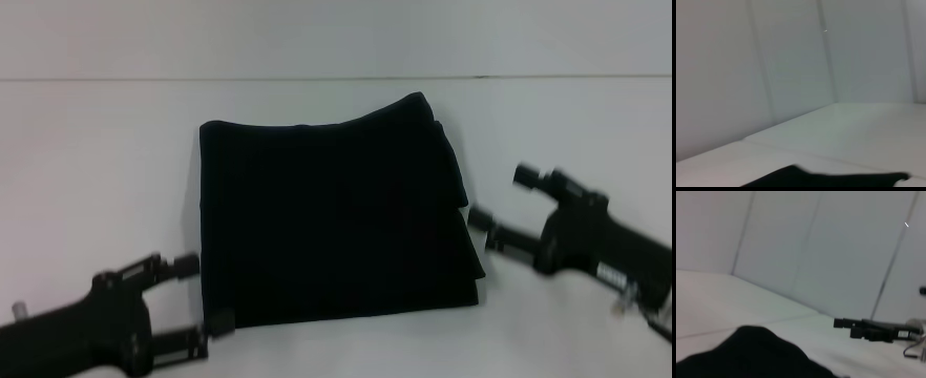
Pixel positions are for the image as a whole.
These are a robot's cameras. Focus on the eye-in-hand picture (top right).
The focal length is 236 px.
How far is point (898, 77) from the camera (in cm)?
100.4
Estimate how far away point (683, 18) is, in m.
0.764
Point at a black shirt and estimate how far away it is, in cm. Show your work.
Pixel: (824, 179)
Edge pixels: (763, 175), (911, 175)
Size in the image = 911 − 763 = 148 px
Actual size ≈ 28.7 cm
Distance = focal length × actual size / size in the image = 236 × 28.7 / 148 = 45.8 cm
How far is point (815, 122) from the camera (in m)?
0.923
